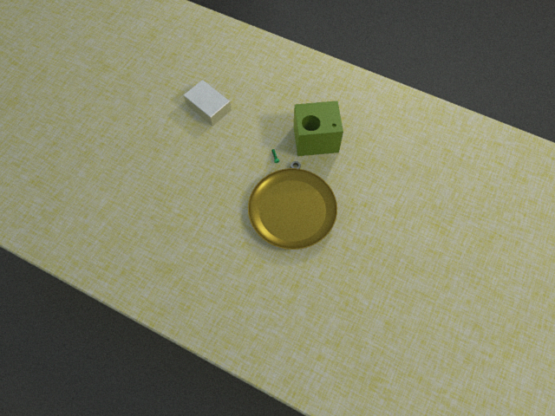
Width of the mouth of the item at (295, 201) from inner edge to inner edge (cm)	14
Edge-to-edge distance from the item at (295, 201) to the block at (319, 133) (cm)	3
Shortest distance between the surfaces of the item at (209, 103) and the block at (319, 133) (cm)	12
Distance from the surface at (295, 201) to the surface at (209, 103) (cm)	24
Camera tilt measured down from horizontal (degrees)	65
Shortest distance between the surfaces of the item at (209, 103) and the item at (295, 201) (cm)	15
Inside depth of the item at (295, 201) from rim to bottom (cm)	1
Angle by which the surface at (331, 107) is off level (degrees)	0
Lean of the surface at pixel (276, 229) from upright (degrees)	90
